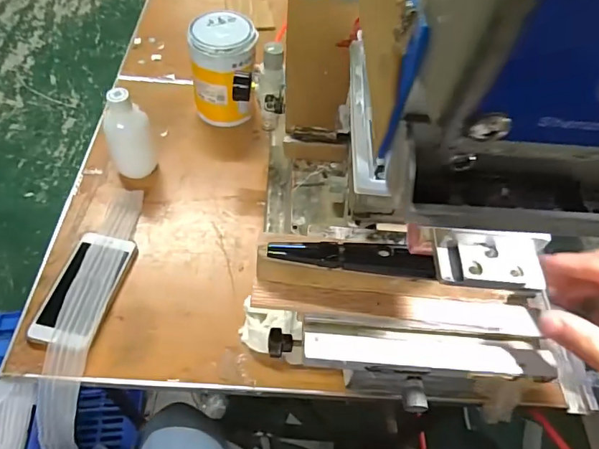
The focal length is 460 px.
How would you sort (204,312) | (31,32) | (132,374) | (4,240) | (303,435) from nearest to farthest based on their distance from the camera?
(132,374)
(204,312)
(303,435)
(4,240)
(31,32)

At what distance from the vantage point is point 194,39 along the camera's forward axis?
67.6 centimetres

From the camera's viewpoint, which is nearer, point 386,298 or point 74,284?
point 386,298

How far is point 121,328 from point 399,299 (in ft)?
1.19

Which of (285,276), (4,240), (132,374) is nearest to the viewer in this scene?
(285,276)

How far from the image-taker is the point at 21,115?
1.70m

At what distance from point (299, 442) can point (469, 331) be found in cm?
88.0

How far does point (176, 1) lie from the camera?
3.247 ft

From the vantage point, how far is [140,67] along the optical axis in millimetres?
846

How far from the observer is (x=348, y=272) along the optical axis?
1.167 ft

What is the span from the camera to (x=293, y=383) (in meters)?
0.55

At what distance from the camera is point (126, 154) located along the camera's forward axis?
64.2cm

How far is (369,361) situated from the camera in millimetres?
351

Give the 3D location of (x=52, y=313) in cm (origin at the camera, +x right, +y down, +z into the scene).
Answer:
(-30.1, 10.9, 54.7)

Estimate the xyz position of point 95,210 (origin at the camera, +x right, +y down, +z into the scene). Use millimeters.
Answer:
(-307, -21, 670)

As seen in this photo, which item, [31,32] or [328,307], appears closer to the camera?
[328,307]

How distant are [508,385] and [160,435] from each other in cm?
39.7

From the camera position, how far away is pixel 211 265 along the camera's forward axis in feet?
2.04

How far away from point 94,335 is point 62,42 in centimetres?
187.4

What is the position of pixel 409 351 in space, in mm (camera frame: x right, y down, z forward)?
(85, 99, 361)

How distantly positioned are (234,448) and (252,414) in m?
0.09

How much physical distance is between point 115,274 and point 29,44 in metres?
1.84

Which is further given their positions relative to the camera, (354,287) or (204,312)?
(204,312)
